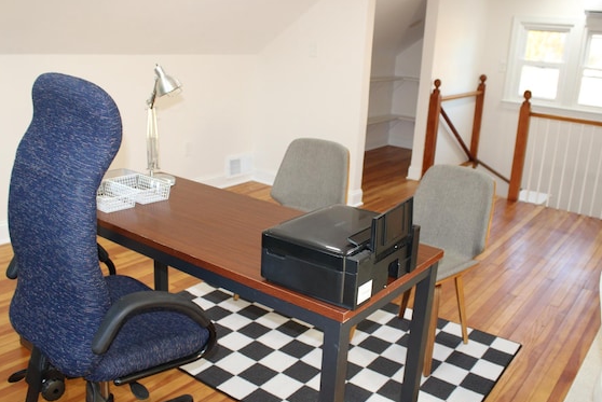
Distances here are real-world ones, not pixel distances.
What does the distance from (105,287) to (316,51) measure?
149 inches

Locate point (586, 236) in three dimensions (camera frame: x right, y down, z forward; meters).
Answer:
(2.25, 0.28, 4.47)

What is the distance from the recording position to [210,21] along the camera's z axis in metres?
4.42

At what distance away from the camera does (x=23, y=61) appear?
145 inches

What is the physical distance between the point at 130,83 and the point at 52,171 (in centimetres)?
310

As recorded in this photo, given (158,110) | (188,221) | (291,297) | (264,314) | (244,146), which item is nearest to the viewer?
(291,297)

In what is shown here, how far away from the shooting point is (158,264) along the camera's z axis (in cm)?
266

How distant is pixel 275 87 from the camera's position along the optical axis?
5276 mm

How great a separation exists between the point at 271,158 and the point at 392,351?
3.05 metres

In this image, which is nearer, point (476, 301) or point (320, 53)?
point (476, 301)

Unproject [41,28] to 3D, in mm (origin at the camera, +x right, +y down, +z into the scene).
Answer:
(-1589, -1057, 3534)

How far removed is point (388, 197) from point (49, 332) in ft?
13.1

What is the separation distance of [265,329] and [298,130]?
2.68 meters

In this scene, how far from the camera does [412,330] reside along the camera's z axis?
6.80 feet

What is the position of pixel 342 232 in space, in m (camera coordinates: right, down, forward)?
(0.12, 0.09, 1.69)

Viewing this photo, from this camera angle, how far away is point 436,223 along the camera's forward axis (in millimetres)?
2771

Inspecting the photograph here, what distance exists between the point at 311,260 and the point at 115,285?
2.72 feet

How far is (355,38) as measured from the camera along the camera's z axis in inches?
182

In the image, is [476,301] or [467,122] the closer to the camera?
[476,301]

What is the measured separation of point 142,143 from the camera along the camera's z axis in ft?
14.9

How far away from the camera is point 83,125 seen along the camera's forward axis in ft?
4.60

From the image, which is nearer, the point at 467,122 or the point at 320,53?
the point at 320,53

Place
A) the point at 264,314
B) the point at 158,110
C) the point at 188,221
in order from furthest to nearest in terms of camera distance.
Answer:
1. the point at 158,110
2. the point at 264,314
3. the point at 188,221
